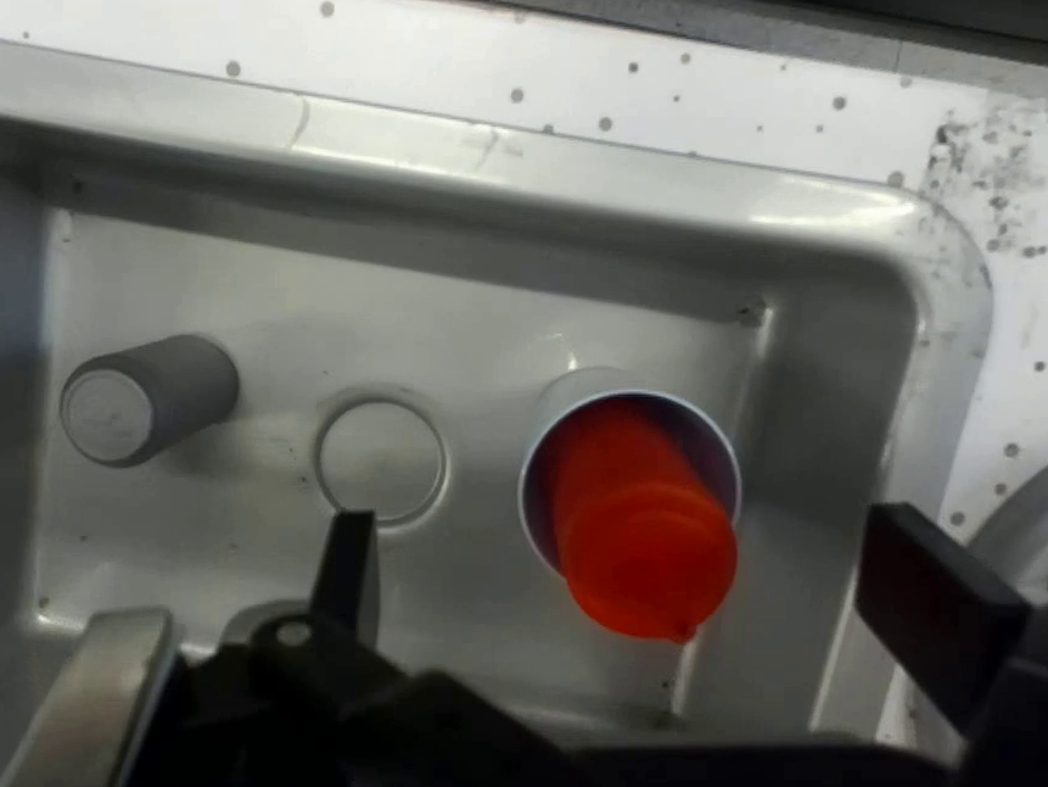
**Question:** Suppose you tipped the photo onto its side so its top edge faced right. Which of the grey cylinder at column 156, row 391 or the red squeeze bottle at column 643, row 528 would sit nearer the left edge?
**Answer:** the red squeeze bottle

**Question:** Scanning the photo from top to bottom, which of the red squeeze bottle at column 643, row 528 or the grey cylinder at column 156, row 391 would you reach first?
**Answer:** the grey cylinder

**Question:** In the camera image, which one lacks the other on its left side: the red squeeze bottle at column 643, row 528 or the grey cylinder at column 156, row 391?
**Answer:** the grey cylinder

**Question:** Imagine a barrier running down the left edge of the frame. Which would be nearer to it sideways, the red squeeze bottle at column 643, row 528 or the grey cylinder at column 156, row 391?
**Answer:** the grey cylinder

